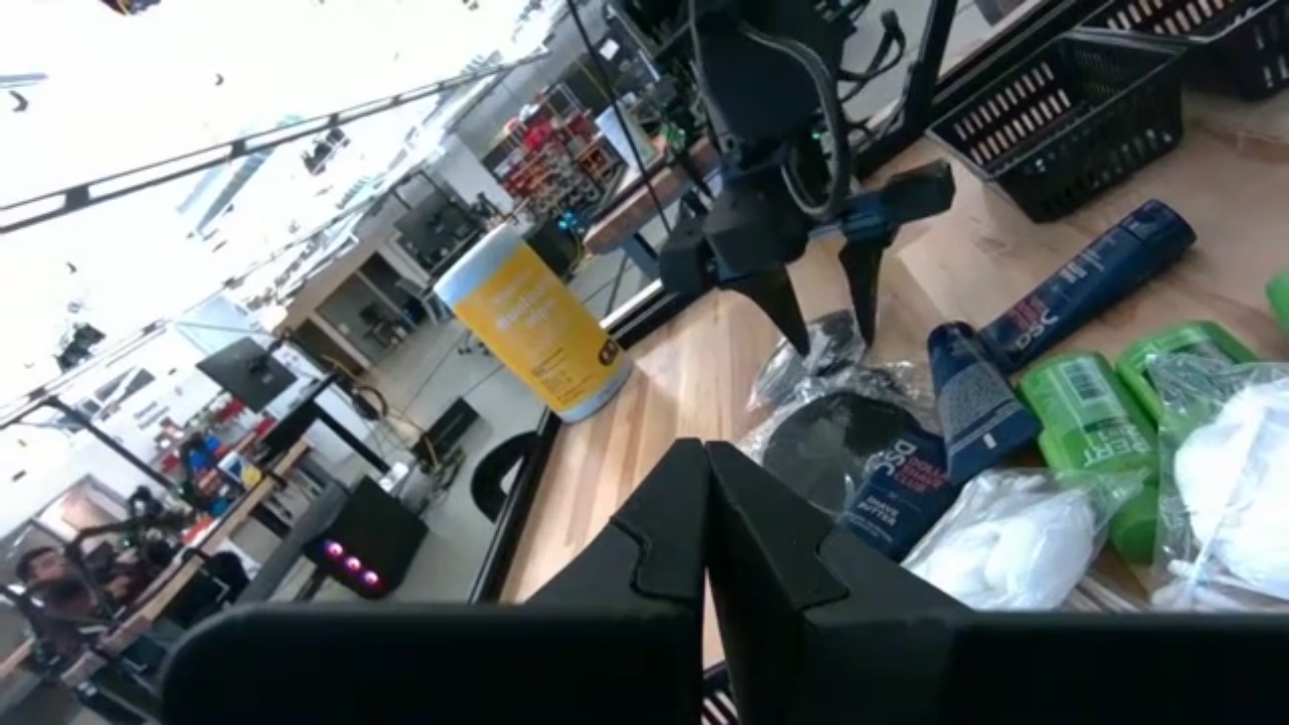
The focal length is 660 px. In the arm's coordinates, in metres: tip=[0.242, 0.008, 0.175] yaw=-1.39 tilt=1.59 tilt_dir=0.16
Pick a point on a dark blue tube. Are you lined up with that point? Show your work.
Dark blue tube: at (1088, 282)
Spot straight below the gripper: below the picture
Offset right in the picture: about 0.156 m
Offset up in the picture: about 0.221 m
Picture right, in the arm's axes = (cos(yaw), sin(yaw)) = (cos(-1.39), sin(-1.39)) = (0.180, -0.984)
Picture up, in the arm's axes = (-sin(yaw), cos(yaw)) = (0.984, 0.180)
Move = offset right * picture right + offset up * picture up = 0.156 * (0.180, -0.984) + 0.221 * (0.984, 0.180) = (0.246, -0.114) m
Goal = tip + move = (0.242, 0.008) + (0.246, -0.114) = (0.488, -0.106) m
Length of the move = sqrt(0.246^2 + (-0.114)^2) = 0.271 m
Lined up (within 0.02 m)? 0.271 >= 0.02, so no
